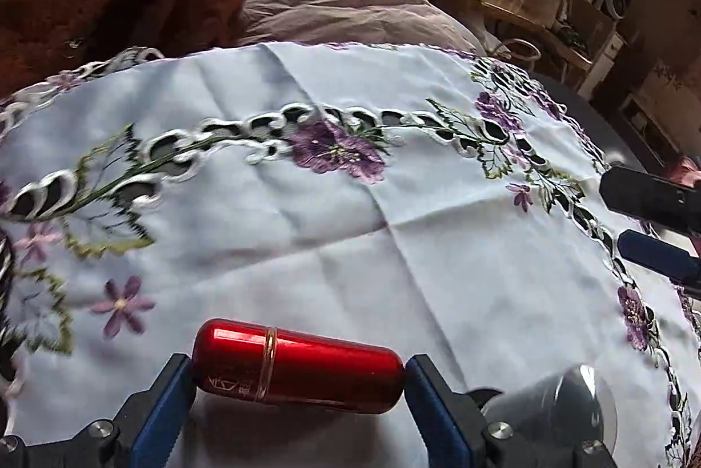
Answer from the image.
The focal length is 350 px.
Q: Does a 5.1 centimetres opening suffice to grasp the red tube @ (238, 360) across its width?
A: yes
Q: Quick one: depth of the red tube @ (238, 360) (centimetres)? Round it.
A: The depth is 10 centimetres.
